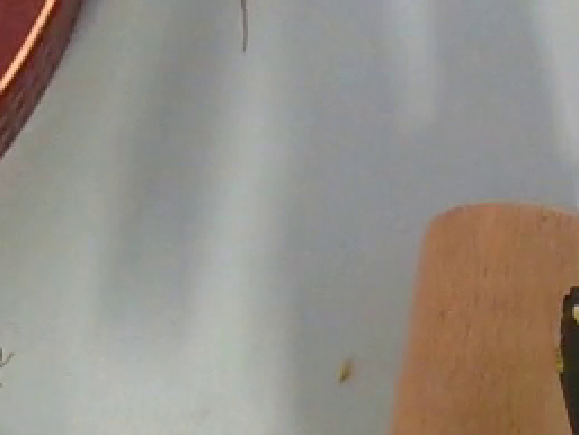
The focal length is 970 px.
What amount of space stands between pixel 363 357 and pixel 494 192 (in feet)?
0.162

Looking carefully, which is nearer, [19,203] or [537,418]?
[537,418]

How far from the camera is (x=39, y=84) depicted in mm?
246

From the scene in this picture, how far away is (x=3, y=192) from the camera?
0.798ft

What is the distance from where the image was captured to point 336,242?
0.226m

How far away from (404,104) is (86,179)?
0.266 feet

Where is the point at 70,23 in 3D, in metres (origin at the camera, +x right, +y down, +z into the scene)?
(-0.058, -0.051, 0.255)

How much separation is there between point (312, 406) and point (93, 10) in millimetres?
126

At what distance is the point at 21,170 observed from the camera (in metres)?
0.246

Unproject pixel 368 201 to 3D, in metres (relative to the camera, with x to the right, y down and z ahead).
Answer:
(0.019, -0.004, 0.229)

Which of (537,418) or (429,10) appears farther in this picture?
(429,10)

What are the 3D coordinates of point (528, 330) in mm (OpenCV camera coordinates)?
(42, 20, 172)

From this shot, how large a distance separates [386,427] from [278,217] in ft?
0.183

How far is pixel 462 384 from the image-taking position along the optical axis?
17.1 centimetres

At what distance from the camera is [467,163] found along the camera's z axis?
230 millimetres

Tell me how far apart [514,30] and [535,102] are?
22 mm

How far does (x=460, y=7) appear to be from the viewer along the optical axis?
0.815 feet

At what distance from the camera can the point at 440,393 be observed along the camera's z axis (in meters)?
0.173

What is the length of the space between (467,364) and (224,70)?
112 mm

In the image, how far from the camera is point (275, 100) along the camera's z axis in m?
0.244
